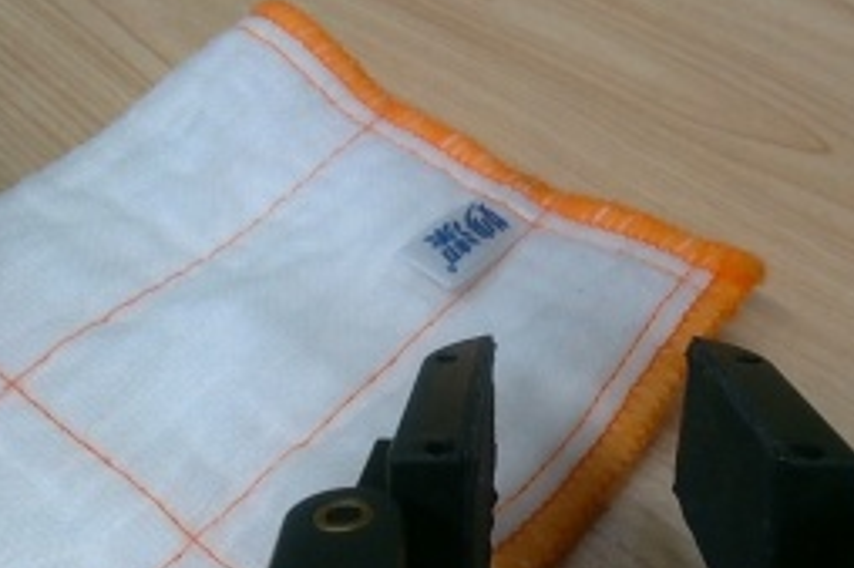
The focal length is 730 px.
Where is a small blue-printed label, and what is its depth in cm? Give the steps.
Position in the image: (462, 243)
Endpoints: (443, 220), (483, 266)
Apparent size = √((483 - 443)² + (266 - 220)²) = 61 px
Actual size ≈ 1.3 cm
Distance = focal length · actual size / apparent size = 730 · 1.3 / 61 = 15.6 cm
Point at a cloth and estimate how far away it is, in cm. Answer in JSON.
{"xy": [115, 364], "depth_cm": 13.9}
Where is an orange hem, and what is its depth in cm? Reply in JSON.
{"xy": [536, 546], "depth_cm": 12.2}
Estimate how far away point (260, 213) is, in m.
0.157
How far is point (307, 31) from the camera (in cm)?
16.5
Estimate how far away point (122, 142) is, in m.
0.158
